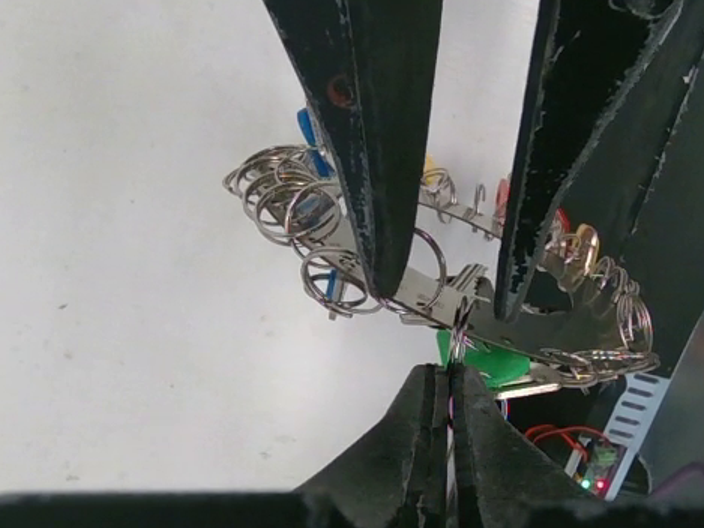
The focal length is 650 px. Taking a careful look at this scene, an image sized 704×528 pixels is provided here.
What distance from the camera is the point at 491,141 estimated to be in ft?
1.259

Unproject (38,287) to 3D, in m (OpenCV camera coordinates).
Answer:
(-0.199, 0.016, 0.457)

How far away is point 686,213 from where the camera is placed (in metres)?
0.377

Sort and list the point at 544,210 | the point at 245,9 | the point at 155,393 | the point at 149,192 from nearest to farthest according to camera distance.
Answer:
the point at 544,210 < the point at 245,9 < the point at 149,192 < the point at 155,393

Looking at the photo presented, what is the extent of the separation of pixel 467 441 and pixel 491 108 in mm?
314

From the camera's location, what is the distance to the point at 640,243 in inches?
15.24

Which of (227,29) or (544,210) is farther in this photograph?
(227,29)

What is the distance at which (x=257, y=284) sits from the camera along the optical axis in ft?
1.421

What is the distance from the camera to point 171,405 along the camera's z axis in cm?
47.0

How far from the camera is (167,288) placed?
44.3 cm

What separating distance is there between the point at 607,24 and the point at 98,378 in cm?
45.1

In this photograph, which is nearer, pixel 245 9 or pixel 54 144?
pixel 245 9

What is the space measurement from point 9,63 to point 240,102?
134 mm

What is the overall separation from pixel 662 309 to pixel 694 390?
67 mm

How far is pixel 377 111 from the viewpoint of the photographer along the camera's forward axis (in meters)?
0.114

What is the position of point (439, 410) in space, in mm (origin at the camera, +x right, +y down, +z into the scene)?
(15, 25, 111)

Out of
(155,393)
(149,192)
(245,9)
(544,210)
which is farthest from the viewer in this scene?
(155,393)

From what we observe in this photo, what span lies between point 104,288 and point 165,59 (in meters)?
0.152

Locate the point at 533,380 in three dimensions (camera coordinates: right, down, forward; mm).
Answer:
(46, 29, 159)

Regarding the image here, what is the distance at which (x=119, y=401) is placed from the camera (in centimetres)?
47.5

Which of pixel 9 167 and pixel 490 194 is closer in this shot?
pixel 490 194

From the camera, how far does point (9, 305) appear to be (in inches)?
18.23

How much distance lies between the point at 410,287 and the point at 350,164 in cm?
4.8
